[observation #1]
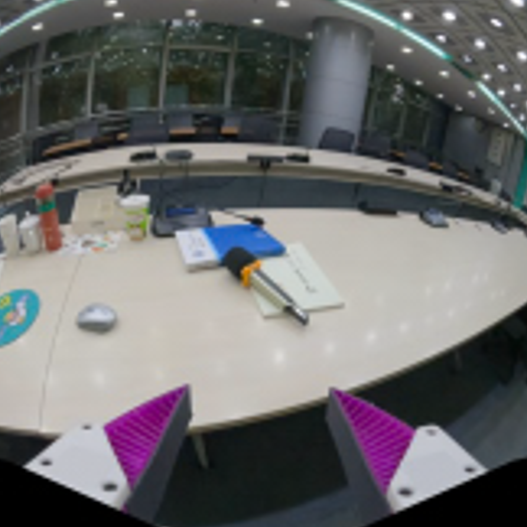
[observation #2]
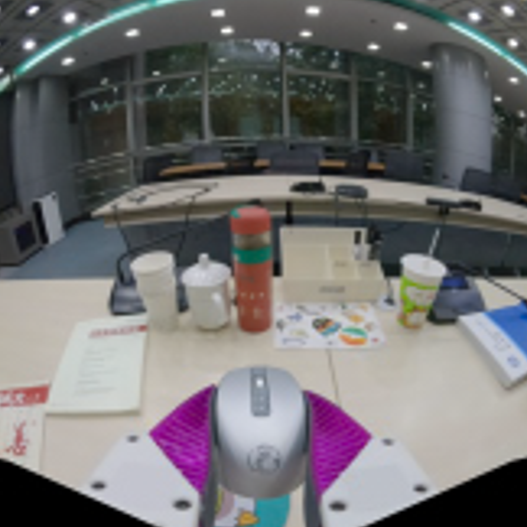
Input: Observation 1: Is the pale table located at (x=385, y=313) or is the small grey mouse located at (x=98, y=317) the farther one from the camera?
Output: The pale table.
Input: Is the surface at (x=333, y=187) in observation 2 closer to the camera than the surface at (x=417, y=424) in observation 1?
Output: No.
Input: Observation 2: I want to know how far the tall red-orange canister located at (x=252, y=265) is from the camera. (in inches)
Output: Approx. 18.4 in.
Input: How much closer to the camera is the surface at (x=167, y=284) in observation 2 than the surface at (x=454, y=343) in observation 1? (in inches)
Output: 4.4 in.
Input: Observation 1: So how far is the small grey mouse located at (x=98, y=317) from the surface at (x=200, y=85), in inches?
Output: Approx. 216.1 in.
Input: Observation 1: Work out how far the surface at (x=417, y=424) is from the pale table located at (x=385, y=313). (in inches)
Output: Approx. 38.3 in.
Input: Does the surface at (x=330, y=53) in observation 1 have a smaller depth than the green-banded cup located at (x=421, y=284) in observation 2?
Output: No.
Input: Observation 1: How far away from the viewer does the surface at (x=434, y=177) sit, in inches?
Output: Approx. 130.1 in.
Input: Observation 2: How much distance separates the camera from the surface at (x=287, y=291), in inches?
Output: Approx. 23.6 in.
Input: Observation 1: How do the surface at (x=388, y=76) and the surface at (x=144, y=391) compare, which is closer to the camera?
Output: The surface at (x=144, y=391).
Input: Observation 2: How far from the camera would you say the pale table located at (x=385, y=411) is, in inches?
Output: Approx. 13.5 in.
